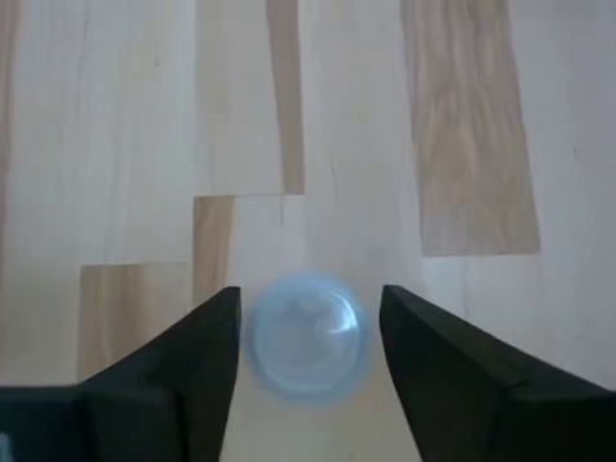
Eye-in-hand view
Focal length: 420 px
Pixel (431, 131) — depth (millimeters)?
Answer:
I'd estimate 171 mm.
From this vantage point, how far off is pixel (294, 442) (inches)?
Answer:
5.8 in or so.
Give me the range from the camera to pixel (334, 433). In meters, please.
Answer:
The camera is 0.148 m from pixel (334, 433).
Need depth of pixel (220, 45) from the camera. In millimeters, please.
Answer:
Around 171 mm.
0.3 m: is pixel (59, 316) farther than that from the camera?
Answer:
no
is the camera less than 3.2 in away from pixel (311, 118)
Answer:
no
